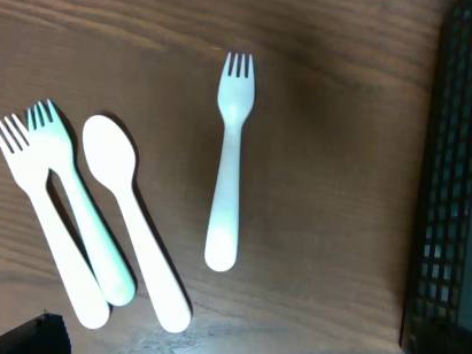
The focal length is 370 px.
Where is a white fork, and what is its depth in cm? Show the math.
Position in the image: (30, 171)
Edges: (5, 117), (100, 325)
Span in pixels = sqrt((100 - 5)^2 + (325 - 117)^2) = 229 px
Physical span: about 16.7 cm
Depth = focal length * physical span / span in pixels = 370 * 16.7 / 229 = 27.0 cm
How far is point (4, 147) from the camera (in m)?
0.267
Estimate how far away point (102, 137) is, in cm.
26.3
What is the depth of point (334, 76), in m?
0.280
